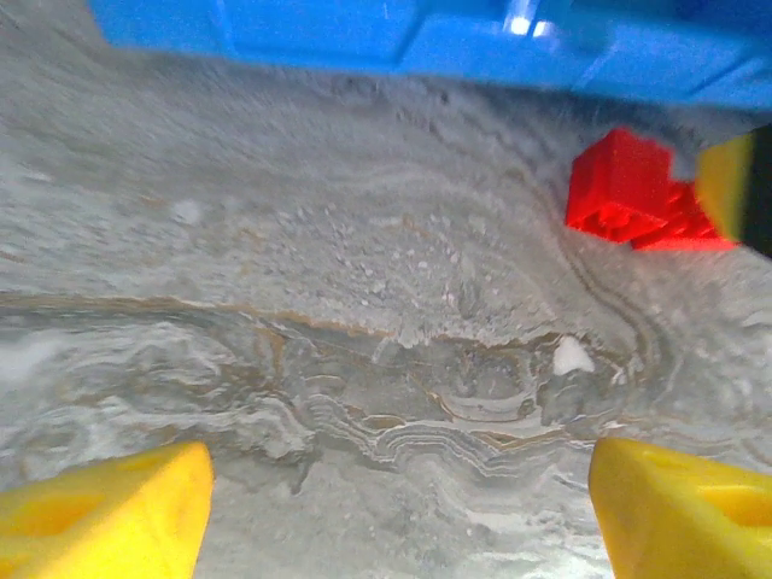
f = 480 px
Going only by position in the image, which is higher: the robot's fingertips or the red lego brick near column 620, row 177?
The red lego brick near column 620, row 177.

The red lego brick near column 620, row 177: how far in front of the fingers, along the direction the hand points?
Approx. 0.141 m.

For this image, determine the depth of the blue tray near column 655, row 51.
Approx. 0.201 m.

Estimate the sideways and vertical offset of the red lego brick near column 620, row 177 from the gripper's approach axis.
Right: 0.098 m / up: 0.027 m.

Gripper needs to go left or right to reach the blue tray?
Right.

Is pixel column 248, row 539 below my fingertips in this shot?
Yes.

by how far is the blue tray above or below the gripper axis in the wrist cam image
Up: 0.078 m.

